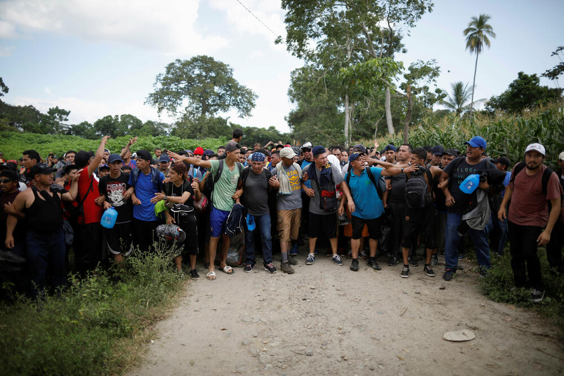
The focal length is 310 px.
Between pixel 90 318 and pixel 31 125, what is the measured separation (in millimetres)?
39160

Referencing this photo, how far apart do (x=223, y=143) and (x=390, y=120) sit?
1591cm

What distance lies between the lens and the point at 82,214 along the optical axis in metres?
4.95

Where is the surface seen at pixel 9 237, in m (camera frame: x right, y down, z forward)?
(-3.51, 0.64, 3.99)

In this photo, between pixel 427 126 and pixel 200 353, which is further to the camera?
pixel 427 126

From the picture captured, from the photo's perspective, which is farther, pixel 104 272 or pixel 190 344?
pixel 104 272

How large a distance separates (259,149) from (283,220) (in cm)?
203

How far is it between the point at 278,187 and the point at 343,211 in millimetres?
1300

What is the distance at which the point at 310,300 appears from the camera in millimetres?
4520

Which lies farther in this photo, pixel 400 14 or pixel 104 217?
pixel 400 14

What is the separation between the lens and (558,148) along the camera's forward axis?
6.17m

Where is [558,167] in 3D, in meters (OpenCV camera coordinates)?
(5.32, -0.38, 5.95)

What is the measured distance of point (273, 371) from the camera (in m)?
3.05

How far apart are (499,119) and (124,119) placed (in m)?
43.3

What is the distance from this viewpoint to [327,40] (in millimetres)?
14859

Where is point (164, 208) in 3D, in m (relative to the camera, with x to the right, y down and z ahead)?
(-1.89, 0.32, 5.01)

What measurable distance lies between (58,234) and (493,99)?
112ft

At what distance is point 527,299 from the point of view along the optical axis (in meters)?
4.16

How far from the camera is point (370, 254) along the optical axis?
5.80 metres

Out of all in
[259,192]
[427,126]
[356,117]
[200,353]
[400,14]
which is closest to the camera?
[200,353]

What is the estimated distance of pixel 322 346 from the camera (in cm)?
343

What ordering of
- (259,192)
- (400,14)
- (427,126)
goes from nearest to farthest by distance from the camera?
(259,192)
(427,126)
(400,14)

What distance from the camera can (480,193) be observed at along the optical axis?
190 inches
